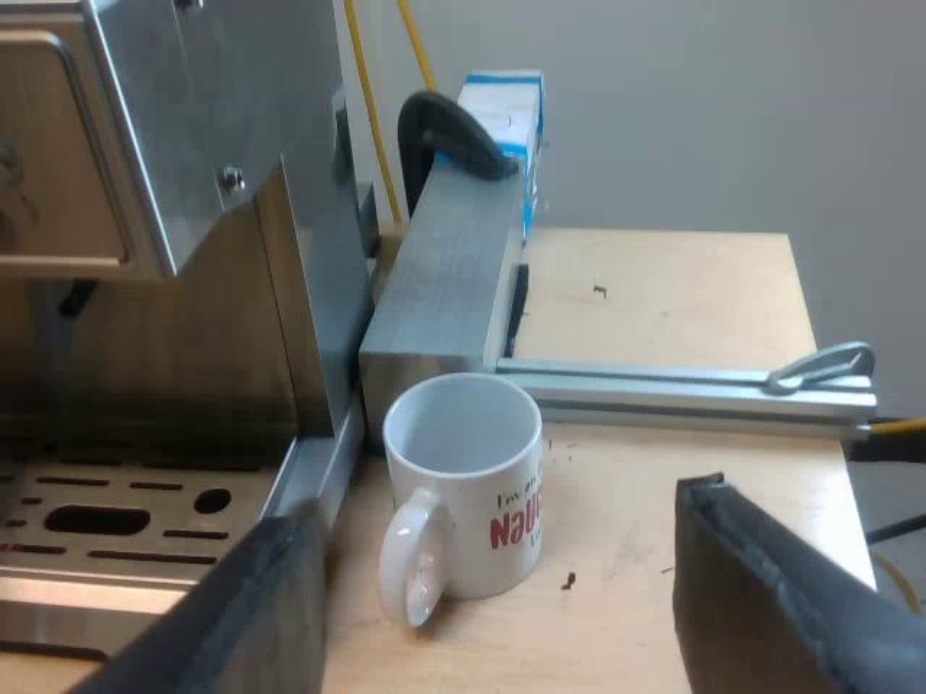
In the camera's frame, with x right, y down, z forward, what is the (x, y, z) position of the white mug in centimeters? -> (-0.3, 6.7, 42.7)
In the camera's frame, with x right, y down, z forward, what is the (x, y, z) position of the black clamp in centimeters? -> (-2.2, -18.1, 71.6)
